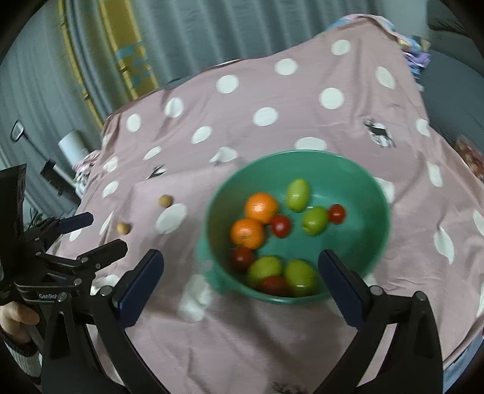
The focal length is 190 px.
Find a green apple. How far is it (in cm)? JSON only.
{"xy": [315, 218], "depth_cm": 22.0}
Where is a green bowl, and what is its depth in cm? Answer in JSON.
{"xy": [336, 179], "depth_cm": 23.2}
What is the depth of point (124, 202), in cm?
37.5
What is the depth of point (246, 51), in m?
0.77
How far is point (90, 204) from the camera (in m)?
0.47
